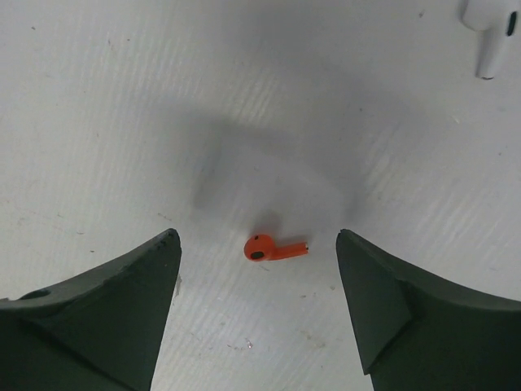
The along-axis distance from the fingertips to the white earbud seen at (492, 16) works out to 5 centimeters.
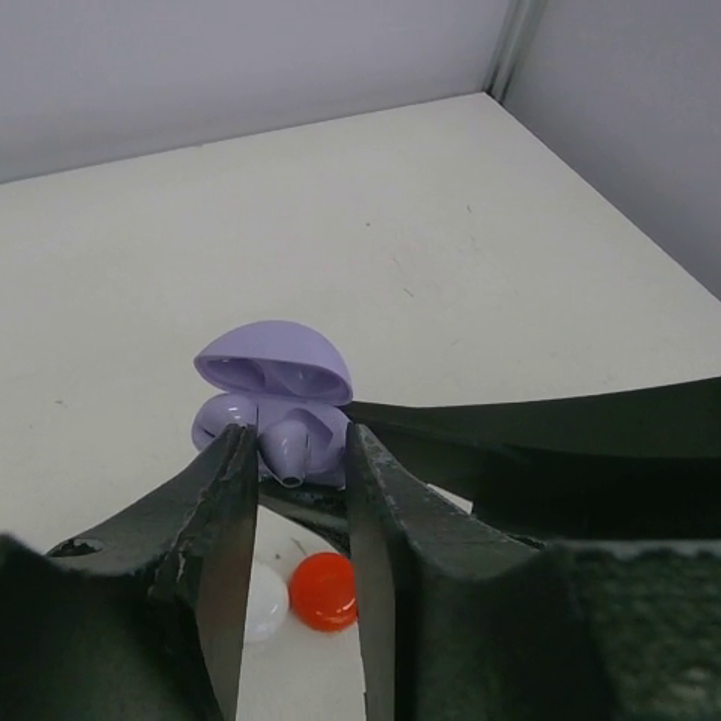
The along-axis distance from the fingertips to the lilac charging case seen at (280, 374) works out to 2 centimeters.
